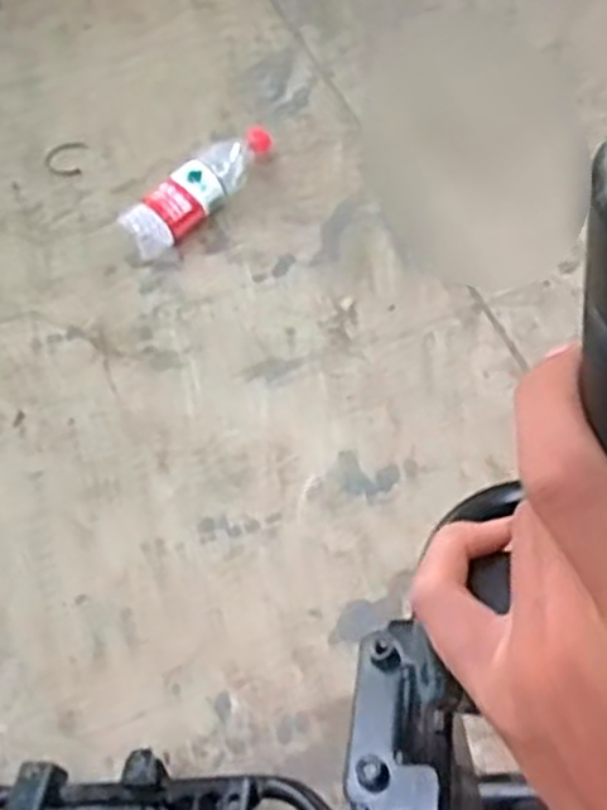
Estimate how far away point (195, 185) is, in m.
1.062
